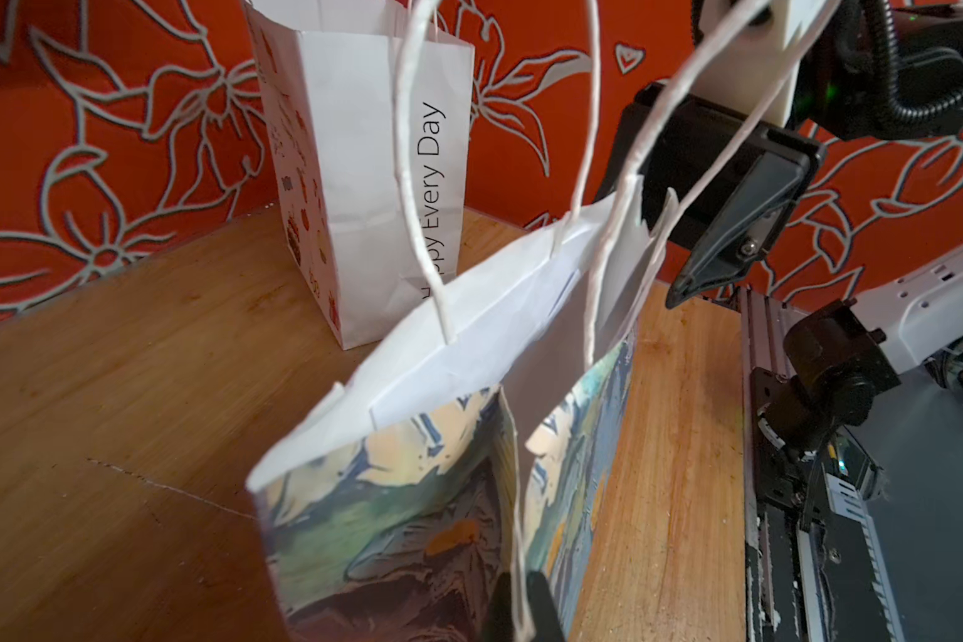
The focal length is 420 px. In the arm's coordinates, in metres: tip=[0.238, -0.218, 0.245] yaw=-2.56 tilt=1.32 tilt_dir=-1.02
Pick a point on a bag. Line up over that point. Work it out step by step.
Bag: at (323, 38)
Where the gripper would land: (521, 592)
Gap right in the image ≈ -0.147 m
Gap up in the image ≈ 0.317 m
Image right, in the arm's axes = (cos(yaw), sin(yaw)) = (cos(-2.56), sin(-2.56)) = (-0.836, -0.549)
Image up, in the arm's axes = (-sin(yaw), cos(yaw)) = (0.549, -0.836)
Move = gap right × image right + gap up × image up = -0.147 × (-0.836, -0.549) + 0.317 × (0.549, -0.836) = (0.297, -0.184) m
Goal = tip + move = (0.238, -0.218) + (0.297, -0.184) = (0.535, -0.402) m
Length of the move = √(0.297² + (-0.184)²) = 0.349 m
Lined up before moving (within 0.02 m)? 0.349 ≥ 0.02, so no
